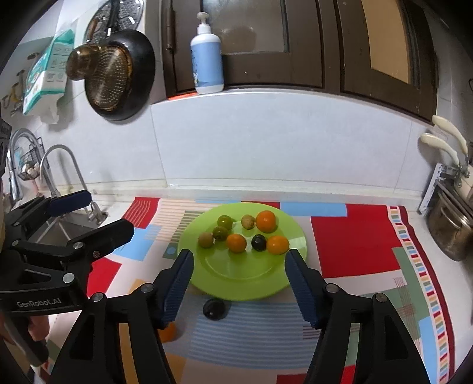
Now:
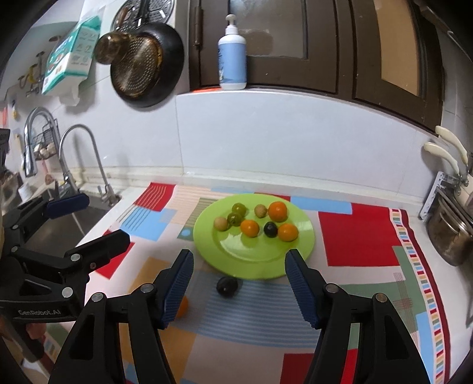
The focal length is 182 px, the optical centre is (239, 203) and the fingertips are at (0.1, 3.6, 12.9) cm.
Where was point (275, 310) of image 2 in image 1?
[267, 331]
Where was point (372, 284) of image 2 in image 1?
[371, 293]
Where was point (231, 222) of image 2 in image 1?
[216, 238]
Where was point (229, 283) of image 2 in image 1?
[216, 306]
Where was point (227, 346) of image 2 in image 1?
[218, 369]
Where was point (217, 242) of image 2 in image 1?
[202, 261]
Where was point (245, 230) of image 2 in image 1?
[231, 246]
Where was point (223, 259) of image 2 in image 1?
[209, 279]
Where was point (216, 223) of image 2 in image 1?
[201, 239]
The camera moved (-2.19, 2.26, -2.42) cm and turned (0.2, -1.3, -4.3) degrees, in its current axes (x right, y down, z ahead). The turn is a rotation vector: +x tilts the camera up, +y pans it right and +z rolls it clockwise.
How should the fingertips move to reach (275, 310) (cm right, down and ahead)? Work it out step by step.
In image 1: (267, 331)
Lens distortion: too large to triangulate
Depth by eye ~ 21.4 cm
Right of the camera ~ 5.0 cm
Down from the camera ~ 14.7 cm
Offset = (right, down, depth) - fingertips = (5.0, 14.7, 21.4) - (0.1, 3.6, 12.9) = (4.9, 11.1, 8.5) cm
If I closed now, would that point be between the fingertips? no
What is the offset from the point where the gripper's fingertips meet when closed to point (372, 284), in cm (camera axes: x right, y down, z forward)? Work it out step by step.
In image 1: (371, 293)
Lens distortion: too large to triangulate
Depth by eye ~ 22.6 cm
Right of the camera ~ 22.6 cm
Down from the camera ~ 13.8 cm
Offset = (right, down, depth) - fingertips = (22.6, 13.8, 22.6) - (0.1, 3.6, 12.9) = (22.5, 10.2, 9.7) cm
If I closed now, would that point be between the fingertips? no
